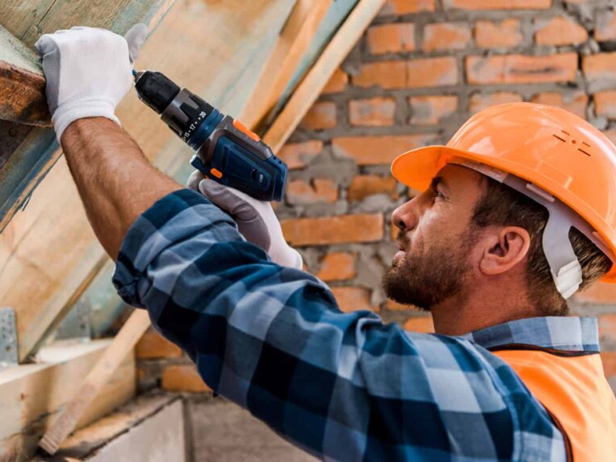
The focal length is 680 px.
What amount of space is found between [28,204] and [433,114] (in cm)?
117

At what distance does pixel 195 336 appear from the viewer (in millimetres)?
641

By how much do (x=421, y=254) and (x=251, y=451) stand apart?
1147 mm

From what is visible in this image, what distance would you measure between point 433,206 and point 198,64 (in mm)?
567

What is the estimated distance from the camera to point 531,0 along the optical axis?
1.84 metres

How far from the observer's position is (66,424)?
4.41 feet

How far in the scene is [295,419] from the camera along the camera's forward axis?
2.13ft

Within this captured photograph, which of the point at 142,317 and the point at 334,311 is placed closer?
the point at 334,311

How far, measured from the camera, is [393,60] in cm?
188

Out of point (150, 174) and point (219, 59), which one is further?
point (219, 59)

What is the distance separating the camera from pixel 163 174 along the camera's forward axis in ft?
2.36

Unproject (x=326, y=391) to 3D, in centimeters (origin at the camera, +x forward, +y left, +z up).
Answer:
(64, -2, -15)

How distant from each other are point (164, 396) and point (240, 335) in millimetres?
1369

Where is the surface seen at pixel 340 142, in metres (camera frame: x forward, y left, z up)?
(1.90, -0.09, 0.25)

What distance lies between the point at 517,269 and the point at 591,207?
134mm

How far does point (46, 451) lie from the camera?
1.35 metres

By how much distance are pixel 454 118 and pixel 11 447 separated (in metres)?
1.34

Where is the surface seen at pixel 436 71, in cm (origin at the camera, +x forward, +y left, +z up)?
(187, -36, 44)

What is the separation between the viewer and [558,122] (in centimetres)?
100

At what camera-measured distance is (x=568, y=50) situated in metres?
1.85

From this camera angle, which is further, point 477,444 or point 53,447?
point 53,447

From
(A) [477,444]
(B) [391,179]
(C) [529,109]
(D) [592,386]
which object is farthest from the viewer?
(B) [391,179]

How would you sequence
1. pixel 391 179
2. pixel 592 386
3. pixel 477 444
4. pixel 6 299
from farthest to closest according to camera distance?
1. pixel 391 179
2. pixel 6 299
3. pixel 592 386
4. pixel 477 444
